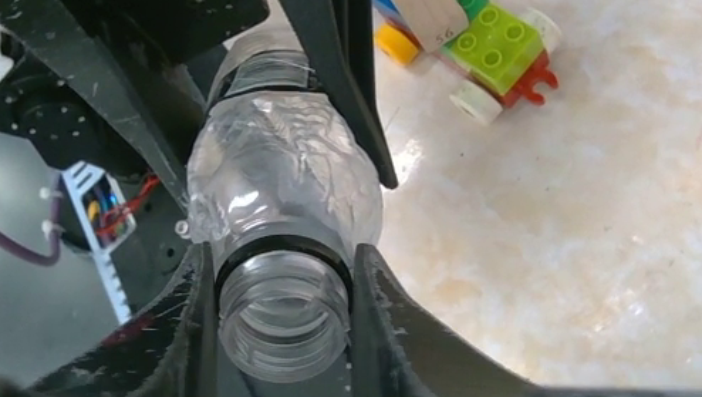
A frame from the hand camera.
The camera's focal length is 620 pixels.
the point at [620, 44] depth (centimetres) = 32
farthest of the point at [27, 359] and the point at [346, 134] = point at [27, 359]
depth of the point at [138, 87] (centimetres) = 18
